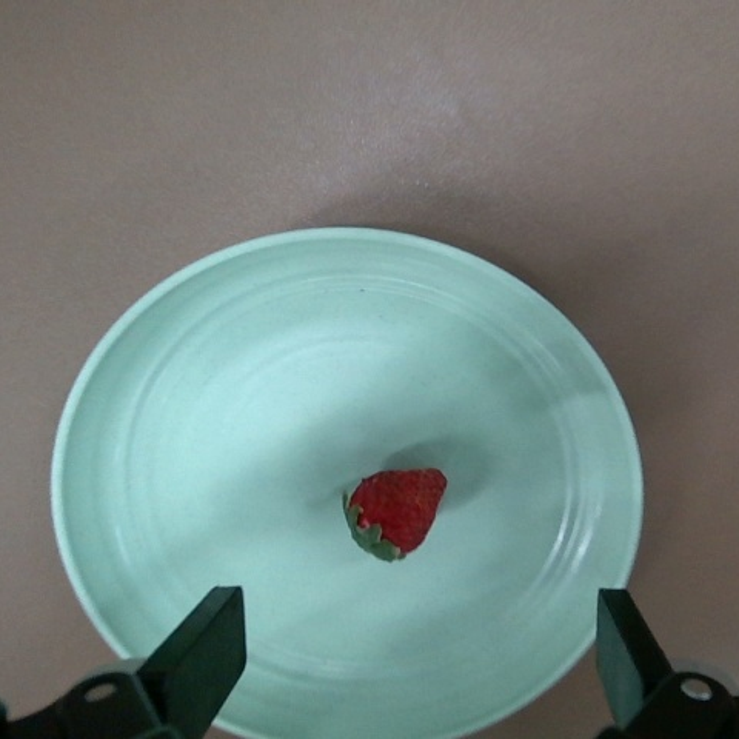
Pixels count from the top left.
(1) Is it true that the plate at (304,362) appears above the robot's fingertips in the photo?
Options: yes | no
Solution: yes
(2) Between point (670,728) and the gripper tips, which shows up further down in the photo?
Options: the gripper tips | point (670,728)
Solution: point (670,728)
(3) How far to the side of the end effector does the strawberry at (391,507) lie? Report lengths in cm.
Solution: left 1.3 cm
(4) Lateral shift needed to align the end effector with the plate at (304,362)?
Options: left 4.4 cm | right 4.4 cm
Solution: left 4.4 cm
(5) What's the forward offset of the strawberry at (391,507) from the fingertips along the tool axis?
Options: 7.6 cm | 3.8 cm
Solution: 3.8 cm
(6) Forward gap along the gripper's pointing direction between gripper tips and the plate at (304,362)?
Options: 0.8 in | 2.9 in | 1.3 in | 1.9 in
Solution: 1.9 in
